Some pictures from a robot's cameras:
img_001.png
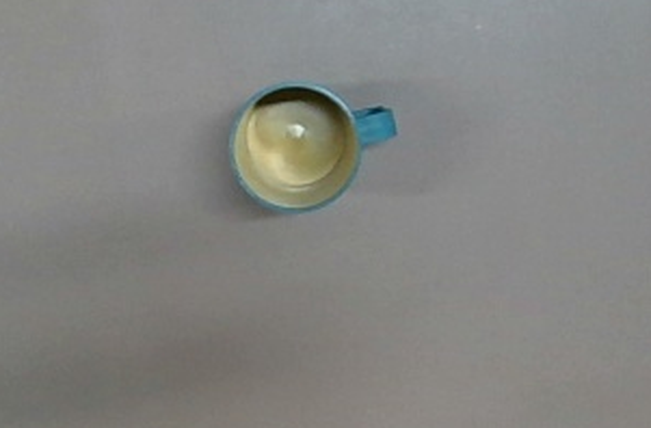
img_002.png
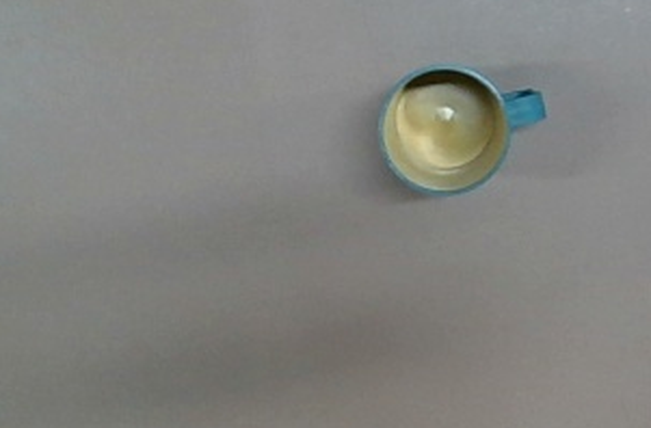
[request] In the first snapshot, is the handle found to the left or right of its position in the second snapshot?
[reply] left
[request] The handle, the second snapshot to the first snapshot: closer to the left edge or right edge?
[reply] left edge
